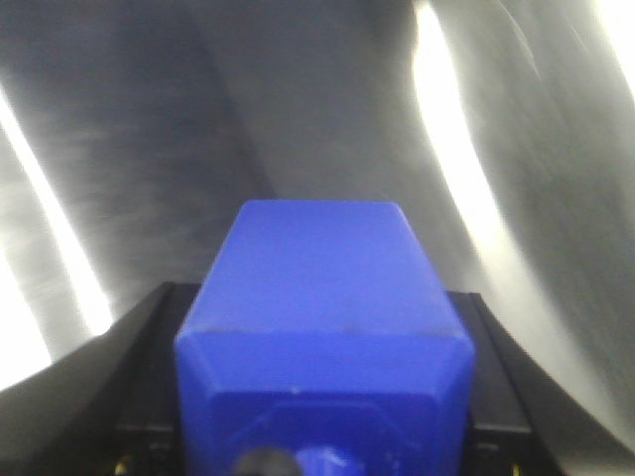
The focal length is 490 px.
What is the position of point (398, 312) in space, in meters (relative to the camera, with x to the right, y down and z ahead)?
(0.014, 0.015, 0.078)

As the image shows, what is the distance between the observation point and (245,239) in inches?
4.11

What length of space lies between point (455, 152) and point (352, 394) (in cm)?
26.3

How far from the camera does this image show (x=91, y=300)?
0.254 meters

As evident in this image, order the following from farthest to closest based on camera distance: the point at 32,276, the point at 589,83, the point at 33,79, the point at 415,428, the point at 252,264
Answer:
the point at 589,83
the point at 33,79
the point at 32,276
the point at 252,264
the point at 415,428

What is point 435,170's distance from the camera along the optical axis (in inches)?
11.84

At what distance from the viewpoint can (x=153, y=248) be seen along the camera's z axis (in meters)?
0.265

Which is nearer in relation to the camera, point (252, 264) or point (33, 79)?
point (252, 264)

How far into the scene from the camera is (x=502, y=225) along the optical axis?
0.954 ft

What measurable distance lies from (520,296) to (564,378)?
0.047 metres

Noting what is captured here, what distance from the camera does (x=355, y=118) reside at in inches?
12.16

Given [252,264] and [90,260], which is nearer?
[252,264]

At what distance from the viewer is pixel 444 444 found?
69 mm

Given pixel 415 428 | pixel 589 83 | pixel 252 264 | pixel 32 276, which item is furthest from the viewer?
pixel 589 83

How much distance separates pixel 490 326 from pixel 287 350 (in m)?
0.048

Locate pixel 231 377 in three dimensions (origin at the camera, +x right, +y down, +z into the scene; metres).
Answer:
(-0.010, 0.022, 0.067)

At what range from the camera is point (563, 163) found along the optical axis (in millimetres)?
310

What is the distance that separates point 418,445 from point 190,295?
0.058 metres

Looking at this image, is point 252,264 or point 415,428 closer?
point 415,428

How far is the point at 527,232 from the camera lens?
290 mm

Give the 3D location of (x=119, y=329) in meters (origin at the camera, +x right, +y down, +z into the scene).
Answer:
(-0.035, 0.021, 0.091)

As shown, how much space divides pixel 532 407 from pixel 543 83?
1.014 feet

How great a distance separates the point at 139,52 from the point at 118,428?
28.1cm
